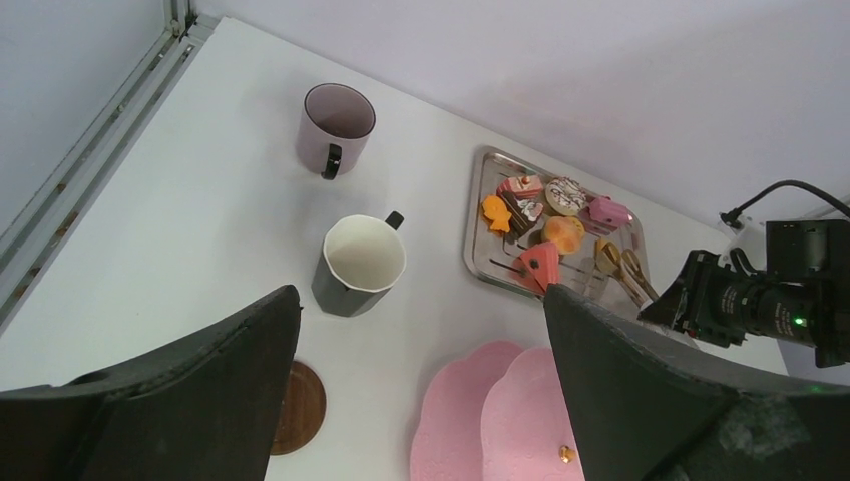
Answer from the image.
If the mauve mug seen at [338, 114] is your reference, is the black mug seen at [361, 266] up or down in this image? down
Considering only width, is the mauve mug seen at [338, 114] narrow enough to pass between fingers opened to 200 mm? Answer yes or no. yes
